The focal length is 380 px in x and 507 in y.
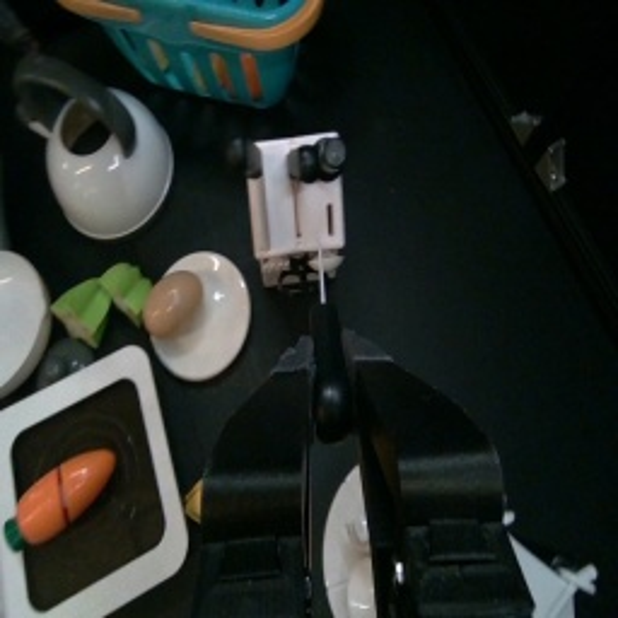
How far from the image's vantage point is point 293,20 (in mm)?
296

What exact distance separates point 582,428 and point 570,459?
0.025 m

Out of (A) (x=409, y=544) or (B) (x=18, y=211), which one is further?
(B) (x=18, y=211)

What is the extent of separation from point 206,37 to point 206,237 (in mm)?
137

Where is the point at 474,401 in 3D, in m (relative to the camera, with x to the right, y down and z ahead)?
(0.149, 0.065, 0.344)

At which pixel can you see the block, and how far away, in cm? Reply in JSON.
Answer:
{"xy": [295, 206], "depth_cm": 27.4}

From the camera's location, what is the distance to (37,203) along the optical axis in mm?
390

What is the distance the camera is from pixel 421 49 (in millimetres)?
437

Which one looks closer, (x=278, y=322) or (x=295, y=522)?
(x=295, y=522)

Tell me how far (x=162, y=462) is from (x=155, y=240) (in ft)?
0.544

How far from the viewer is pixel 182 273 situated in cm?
34.0

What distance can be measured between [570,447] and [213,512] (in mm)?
370

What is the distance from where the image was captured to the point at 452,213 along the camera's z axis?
38.8 centimetres

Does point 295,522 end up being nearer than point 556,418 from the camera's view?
Yes

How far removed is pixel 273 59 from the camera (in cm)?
33.0

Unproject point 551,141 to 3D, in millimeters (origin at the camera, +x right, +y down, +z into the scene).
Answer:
(221, -114, 344)

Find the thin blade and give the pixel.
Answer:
(322, 283)

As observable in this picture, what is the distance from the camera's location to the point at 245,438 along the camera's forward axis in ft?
0.270

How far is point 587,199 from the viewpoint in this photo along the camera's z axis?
1.097ft
